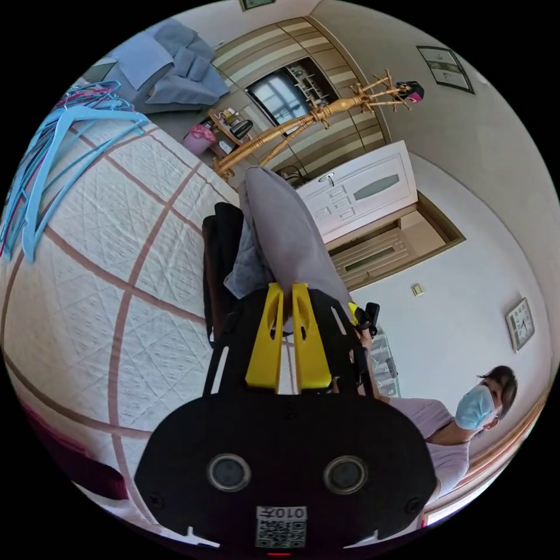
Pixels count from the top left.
Question: What's the camera's distance to the surface at 216,406?
Answer: roughly 1.8 in

Question: How much distance separates the camera from the surface at 230,398?
Answer: roughly 2.0 in

Question: What distance is the surface at 262,416 from the camera at?
Answer: roughly 1.8 in

Question: From where this photo was taken, how far away is the surface at 221,420?
Answer: roughly 1.7 in

Question: Depth of the surface at 228,408 from the viewer?
Answer: roughly 1.8 in

Question: depth from camera for the surface at 348,417
Answer: roughly 1.7 in

